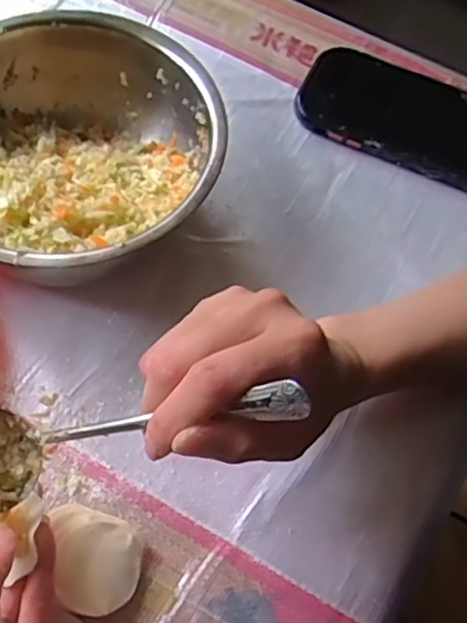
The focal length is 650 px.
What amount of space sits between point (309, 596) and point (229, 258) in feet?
0.70

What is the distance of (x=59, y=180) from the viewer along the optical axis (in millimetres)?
392

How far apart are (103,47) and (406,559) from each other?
14.22 inches

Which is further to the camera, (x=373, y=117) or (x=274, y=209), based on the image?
(x=373, y=117)

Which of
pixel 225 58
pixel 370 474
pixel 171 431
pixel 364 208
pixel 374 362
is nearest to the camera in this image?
pixel 171 431

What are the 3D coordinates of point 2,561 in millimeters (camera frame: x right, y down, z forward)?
(-99, 107, 260)

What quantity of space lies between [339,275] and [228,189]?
0.309ft

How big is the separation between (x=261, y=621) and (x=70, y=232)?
232 millimetres

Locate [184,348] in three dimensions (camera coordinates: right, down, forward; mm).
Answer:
(-19, 15, 252)

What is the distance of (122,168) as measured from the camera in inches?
16.21

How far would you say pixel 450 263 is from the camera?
0.46 metres

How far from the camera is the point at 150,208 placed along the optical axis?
1.256ft

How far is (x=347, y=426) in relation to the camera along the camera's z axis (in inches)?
15.01

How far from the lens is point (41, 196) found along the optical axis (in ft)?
1.23

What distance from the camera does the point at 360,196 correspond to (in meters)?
0.47

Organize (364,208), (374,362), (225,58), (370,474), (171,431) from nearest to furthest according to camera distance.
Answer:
1. (171,431)
2. (374,362)
3. (370,474)
4. (364,208)
5. (225,58)

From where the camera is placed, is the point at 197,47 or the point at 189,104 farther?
the point at 197,47

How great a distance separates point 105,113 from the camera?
18.30 inches

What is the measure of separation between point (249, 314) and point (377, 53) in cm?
35.4

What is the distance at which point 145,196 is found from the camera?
0.40 meters

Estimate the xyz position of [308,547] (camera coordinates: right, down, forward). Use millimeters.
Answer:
(40, 128, 347)

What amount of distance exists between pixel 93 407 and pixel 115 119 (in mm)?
214
